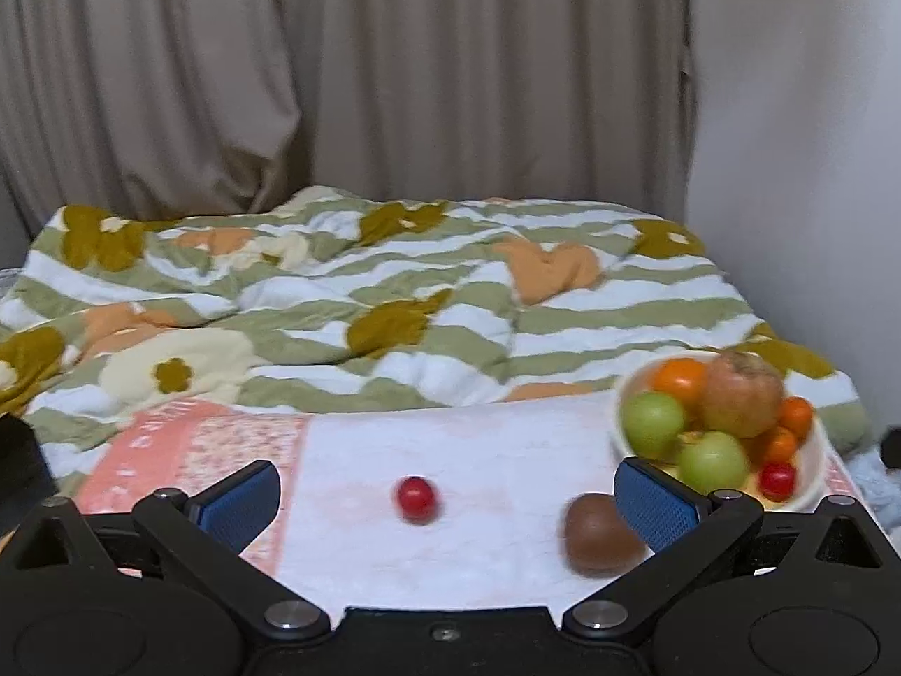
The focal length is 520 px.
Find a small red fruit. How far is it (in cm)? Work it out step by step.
Location: (414, 498)
Opposite edges: (406, 477), (427, 522)
Span in pixels = sqrt((427 - 406)^2 + (522 - 477)^2) = 50 px
Physical span: about 3.6 cm
Depth = focal length * physical span / span in pixels = 520 * 3.6 / 50 = 37.4 cm
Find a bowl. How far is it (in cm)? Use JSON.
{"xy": [811, 456], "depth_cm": 35.5}
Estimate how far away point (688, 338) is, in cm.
83.6
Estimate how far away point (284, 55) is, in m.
1.130
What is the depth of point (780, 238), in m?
0.967
